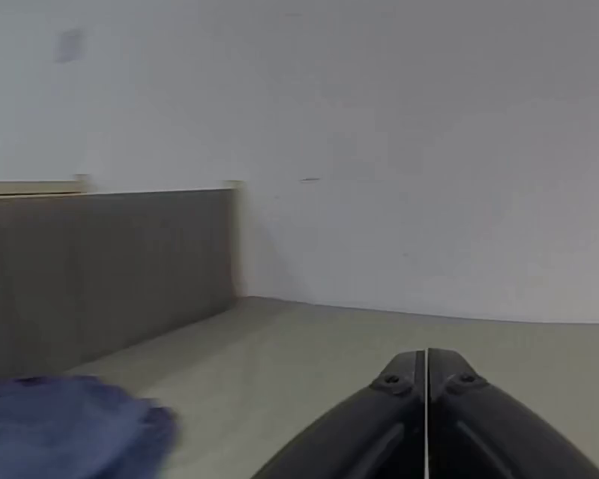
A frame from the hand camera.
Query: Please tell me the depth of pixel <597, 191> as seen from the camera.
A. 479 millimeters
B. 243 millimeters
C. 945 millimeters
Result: C
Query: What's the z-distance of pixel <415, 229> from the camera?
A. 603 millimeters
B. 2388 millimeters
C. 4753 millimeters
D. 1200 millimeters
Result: D
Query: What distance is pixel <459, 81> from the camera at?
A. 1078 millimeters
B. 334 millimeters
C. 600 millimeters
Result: A
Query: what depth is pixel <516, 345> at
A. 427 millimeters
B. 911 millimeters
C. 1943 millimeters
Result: B
